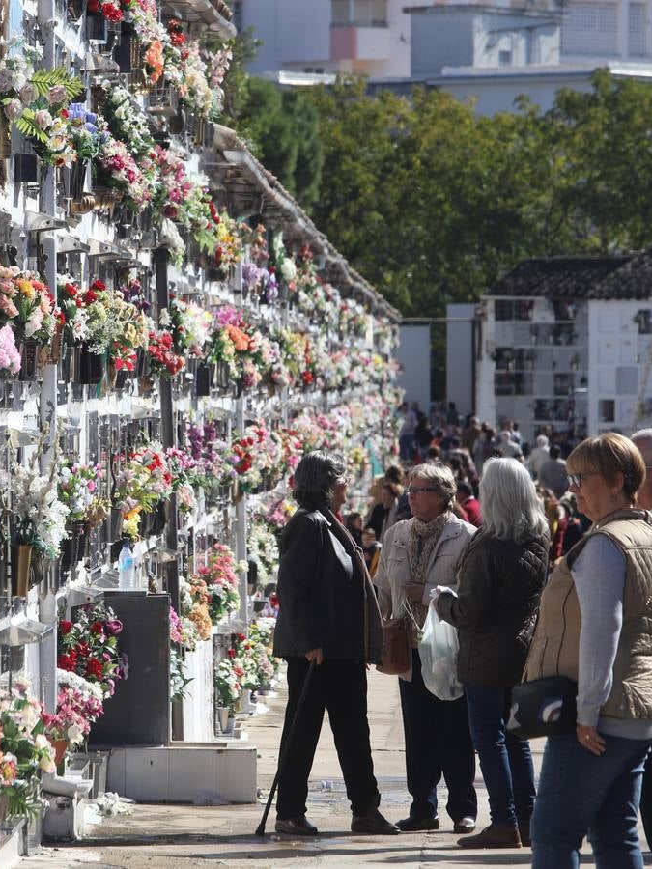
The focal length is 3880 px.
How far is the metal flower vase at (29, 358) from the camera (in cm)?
1734.4
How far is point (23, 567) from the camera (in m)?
17.31
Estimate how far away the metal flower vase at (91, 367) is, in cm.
2042.2
